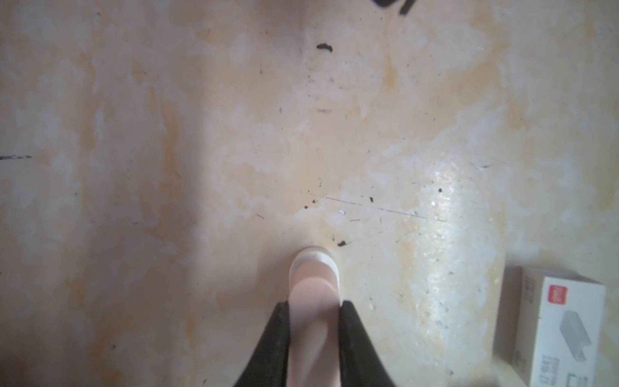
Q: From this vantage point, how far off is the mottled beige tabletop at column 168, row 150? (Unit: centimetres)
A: Roughly 13 cm.
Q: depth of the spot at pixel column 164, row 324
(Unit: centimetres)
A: Estimated at 13 cm.
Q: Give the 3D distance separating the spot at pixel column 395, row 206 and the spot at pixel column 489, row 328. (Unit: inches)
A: That's roughly 3 in.
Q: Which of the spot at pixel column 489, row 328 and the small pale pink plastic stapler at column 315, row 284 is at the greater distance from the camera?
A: The farther one is the spot at pixel column 489, row 328.
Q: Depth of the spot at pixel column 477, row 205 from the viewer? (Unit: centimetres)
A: Approximately 12 cm.
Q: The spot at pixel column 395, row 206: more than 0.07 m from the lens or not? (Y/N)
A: Y.
